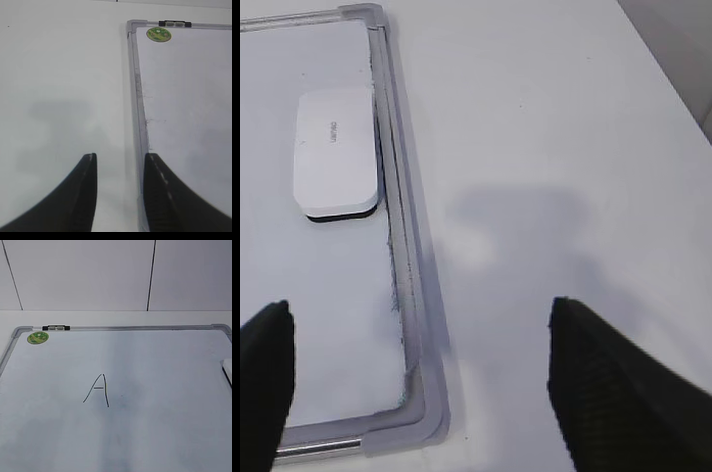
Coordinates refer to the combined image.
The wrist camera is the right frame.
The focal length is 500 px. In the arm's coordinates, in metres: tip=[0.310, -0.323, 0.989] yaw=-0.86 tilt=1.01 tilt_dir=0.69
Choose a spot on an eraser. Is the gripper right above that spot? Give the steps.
Eraser: pixel (337, 152)
Going straight down, the gripper lands at: (403, 461)
Error right in the picture: about -0.051 m
Error up in the picture: about 0.209 m
Picture right, in the arm's axes = (cos(yaw), sin(yaw)) = (cos(-0.86), sin(-0.86)) = (0.652, -0.758)
Picture up, in the arm's axes = (-sin(yaw), cos(yaw)) = (0.758, 0.652)
Move = error right * picture right + error up * picture up = -0.051 * (0.652, -0.758) + 0.209 * (0.758, 0.652) = (0.125, 0.175) m
Goal = tip + move = (0.310, -0.323) + (0.125, 0.175) = (0.435, -0.148) m
Distance to move = sqrt(0.125^2 + 0.175^2) = 0.215 m
Lined up (within 0.02 m)? 0.215 >= 0.02, so no
